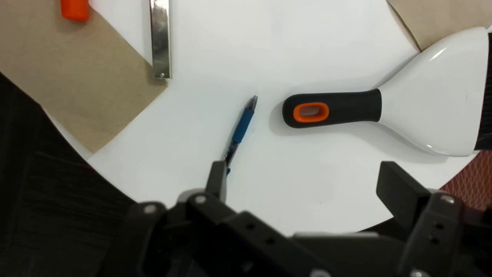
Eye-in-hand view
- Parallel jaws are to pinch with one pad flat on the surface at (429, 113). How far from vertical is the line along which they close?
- Roughly 4 deg
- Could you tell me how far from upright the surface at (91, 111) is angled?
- Roughly 87 deg
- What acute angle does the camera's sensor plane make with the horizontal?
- Roughly 17 deg
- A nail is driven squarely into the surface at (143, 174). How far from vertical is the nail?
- Roughly 0 deg
